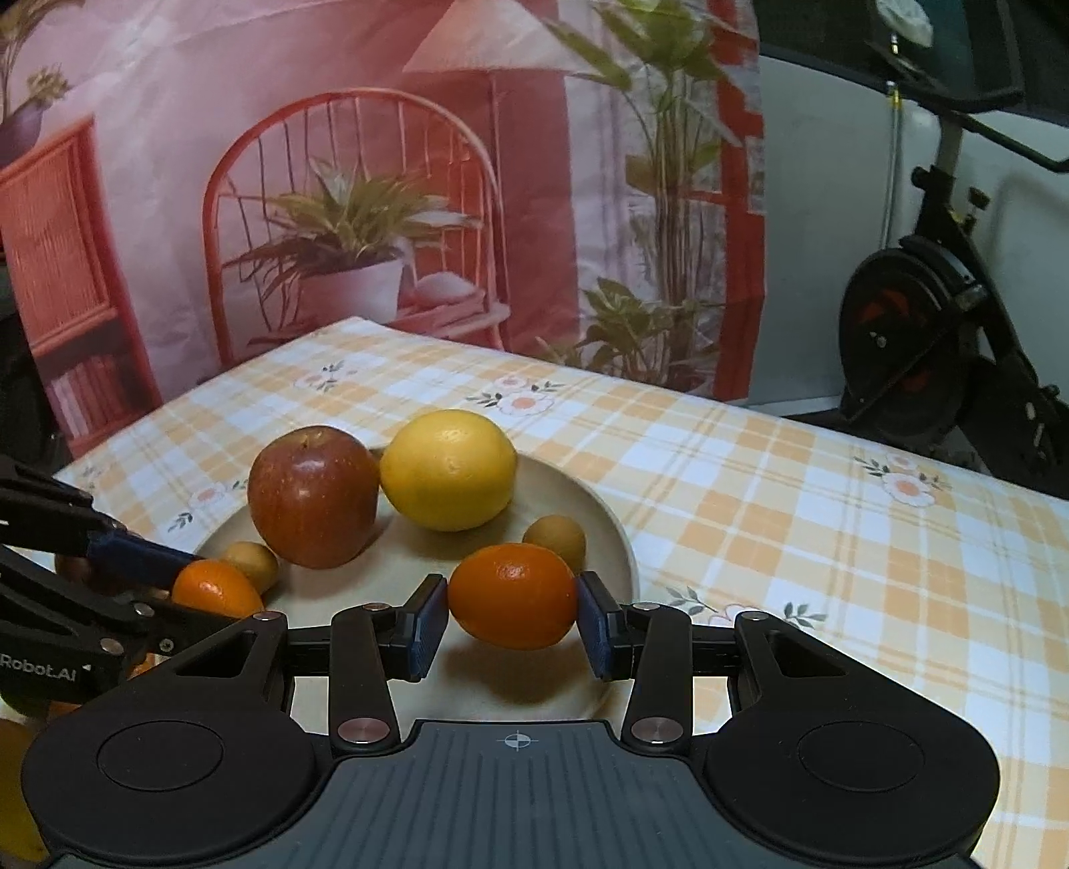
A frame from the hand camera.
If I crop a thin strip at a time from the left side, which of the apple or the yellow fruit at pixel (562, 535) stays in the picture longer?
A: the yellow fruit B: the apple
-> A
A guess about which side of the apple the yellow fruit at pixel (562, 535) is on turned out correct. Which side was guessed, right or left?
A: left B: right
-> B
